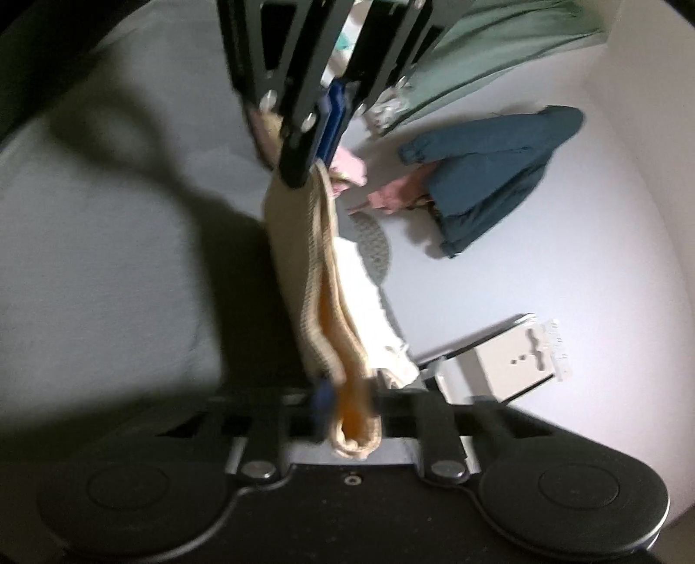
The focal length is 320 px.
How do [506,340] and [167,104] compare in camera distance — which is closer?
[167,104]

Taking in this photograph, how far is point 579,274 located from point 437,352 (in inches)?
34.05

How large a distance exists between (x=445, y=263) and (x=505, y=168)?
57.8cm

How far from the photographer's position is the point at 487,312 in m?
1.522

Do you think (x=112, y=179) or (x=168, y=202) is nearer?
(x=112, y=179)

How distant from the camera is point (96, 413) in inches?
3.13

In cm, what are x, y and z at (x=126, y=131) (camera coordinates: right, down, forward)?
(-13.2, -9.9, 13.3)

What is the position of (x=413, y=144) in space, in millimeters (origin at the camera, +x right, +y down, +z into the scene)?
(213, -574, 1069)

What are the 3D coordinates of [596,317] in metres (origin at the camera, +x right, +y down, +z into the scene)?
(1.263, 0.080, 1.345)

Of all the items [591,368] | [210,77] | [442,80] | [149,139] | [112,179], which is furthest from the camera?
[591,368]

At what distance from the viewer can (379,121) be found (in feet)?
3.673

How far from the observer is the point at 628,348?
4.209 ft

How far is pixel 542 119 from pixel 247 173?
1.414 metres

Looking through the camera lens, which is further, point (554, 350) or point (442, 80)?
point (554, 350)

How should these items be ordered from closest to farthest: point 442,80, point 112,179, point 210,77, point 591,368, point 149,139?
1. point 112,179
2. point 149,139
3. point 210,77
4. point 442,80
5. point 591,368

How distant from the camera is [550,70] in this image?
3.595 ft

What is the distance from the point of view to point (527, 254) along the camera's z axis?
144.0 centimetres

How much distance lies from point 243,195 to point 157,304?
14.2 cm

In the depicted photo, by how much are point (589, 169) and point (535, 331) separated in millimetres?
929

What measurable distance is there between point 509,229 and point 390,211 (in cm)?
61.2

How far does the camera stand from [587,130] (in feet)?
4.017

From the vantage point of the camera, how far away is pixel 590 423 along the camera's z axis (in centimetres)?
134.8

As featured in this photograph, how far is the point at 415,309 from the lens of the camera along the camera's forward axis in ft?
5.339
